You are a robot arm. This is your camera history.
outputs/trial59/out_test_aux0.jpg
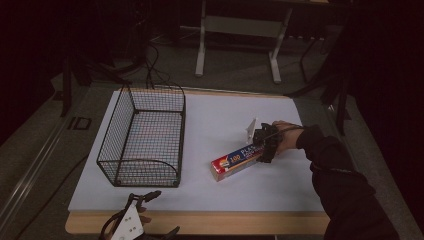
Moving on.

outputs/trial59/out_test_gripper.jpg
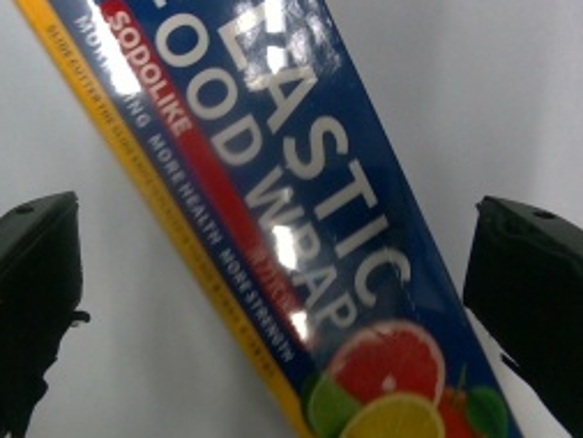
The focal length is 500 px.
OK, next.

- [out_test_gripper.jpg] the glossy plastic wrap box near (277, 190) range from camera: 4.1 inches
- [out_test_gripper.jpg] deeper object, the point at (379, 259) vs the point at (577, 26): the point at (577, 26)
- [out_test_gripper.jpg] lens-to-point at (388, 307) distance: 4.8 inches
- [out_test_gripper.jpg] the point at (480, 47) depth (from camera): 6.7 inches
